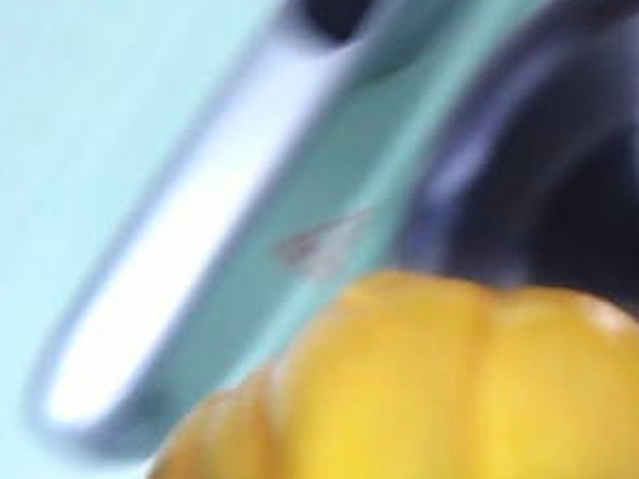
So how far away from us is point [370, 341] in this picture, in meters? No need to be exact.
0.09 meters
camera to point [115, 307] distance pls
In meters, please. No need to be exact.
0.22 meters
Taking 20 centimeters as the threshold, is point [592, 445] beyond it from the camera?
no
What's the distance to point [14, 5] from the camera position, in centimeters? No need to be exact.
26 centimeters
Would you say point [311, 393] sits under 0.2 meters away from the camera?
yes
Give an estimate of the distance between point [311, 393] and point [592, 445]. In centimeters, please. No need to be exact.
3 centimeters
